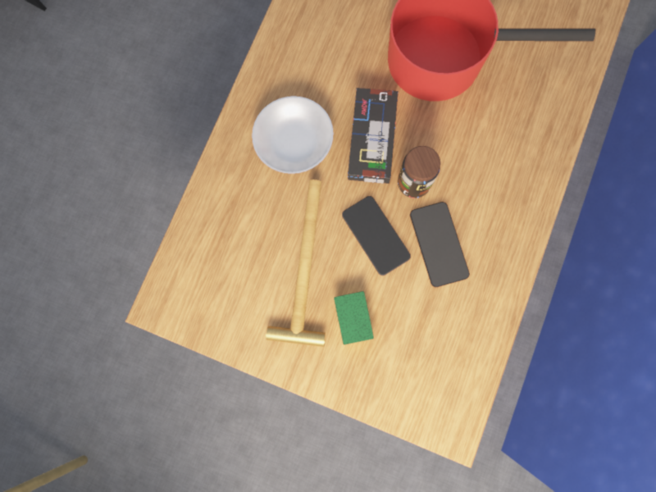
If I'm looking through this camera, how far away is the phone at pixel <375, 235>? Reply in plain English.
100.2 cm.
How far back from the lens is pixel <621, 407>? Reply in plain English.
I'd say 100.8 cm.
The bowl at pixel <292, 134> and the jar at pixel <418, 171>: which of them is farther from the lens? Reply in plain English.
The bowl is further away.
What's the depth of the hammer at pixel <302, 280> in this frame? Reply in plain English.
It's 97.5 cm away.
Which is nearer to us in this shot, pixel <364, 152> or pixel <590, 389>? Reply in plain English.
It's pixel <364, 152>.
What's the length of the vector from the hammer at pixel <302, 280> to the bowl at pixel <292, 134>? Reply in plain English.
Around 30.3 cm.
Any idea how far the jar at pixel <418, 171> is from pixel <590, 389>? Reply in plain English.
About 67.5 cm.
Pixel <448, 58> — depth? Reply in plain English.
That's 106.3 cm.
